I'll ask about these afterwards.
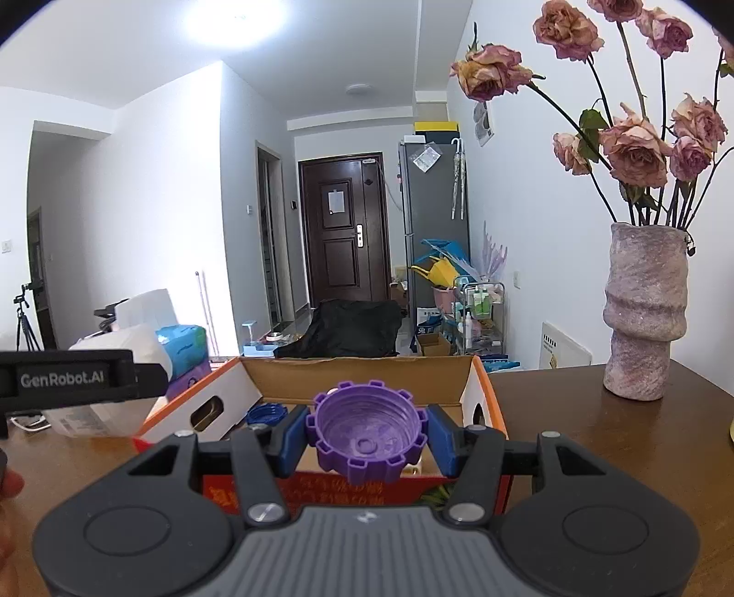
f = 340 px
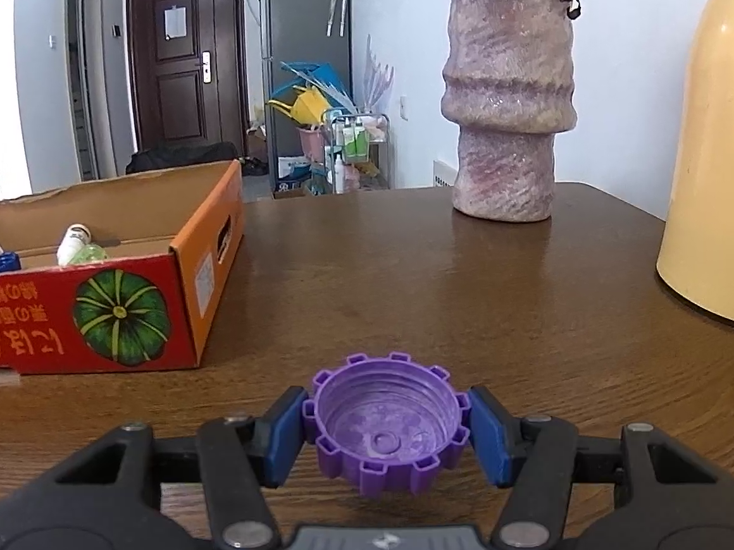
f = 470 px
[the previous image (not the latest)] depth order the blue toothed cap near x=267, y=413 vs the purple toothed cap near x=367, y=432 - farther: The blue toothed cap.
